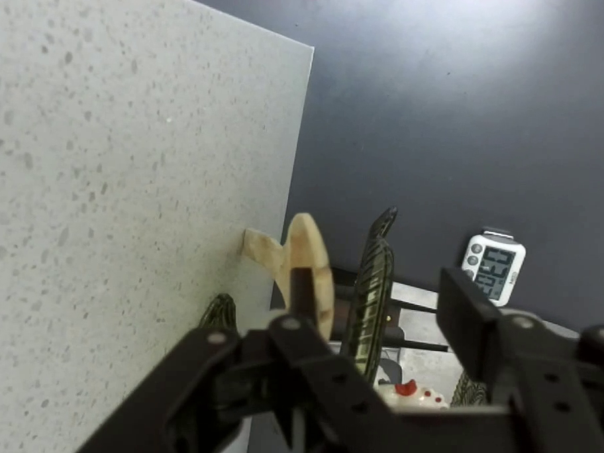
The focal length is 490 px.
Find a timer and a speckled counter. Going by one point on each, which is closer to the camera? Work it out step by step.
Timer: pixel (493, 268), depth ~ 55.9 cm
Speckled counter: pixel (57, 165), depth ~ 15.8 cm
Comparison: 15.8 < 55.9
Closer: speckled counter
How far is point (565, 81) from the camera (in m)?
0.51
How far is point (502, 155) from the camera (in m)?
0.54
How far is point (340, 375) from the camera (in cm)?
9.6
